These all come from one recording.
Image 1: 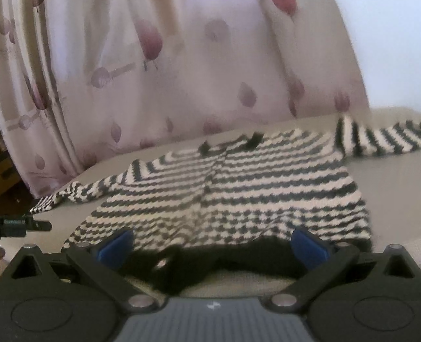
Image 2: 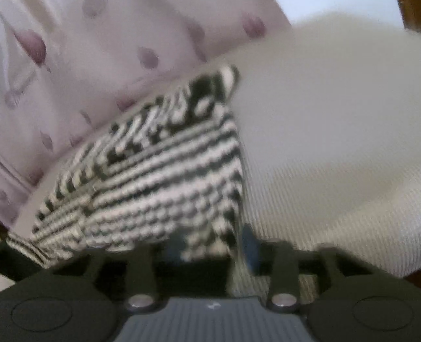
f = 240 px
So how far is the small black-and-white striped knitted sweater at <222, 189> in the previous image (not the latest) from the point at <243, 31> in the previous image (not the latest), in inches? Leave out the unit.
20.4

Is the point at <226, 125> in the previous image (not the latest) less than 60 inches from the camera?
Yes.

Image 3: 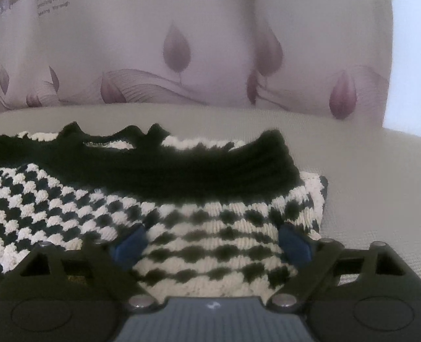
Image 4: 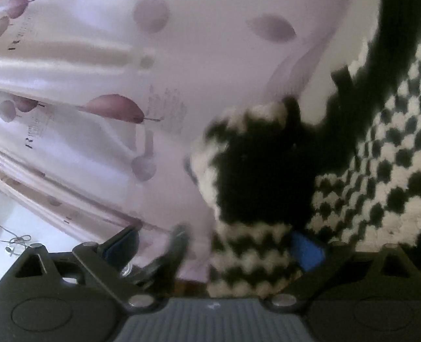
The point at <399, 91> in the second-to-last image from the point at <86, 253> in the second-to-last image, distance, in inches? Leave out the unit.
20.3

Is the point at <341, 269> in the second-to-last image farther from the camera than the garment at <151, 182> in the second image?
No.

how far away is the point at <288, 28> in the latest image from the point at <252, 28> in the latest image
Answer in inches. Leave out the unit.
2.5

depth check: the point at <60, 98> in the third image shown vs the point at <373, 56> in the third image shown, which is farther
point at <60, 98> in the third image shown

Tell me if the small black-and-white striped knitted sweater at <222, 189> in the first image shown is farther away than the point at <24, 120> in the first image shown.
No.

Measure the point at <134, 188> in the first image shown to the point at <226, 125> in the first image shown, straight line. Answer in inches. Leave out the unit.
15.9

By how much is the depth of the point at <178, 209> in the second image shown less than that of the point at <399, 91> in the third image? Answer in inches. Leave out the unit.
4.5

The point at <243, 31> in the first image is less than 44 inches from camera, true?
Yes.

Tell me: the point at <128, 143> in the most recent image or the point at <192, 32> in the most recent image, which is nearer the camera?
point at <192, 32> in the most recent image

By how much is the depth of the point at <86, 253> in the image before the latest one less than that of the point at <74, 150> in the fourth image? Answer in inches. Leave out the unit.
24.5

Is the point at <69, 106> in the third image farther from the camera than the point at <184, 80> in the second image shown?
No.

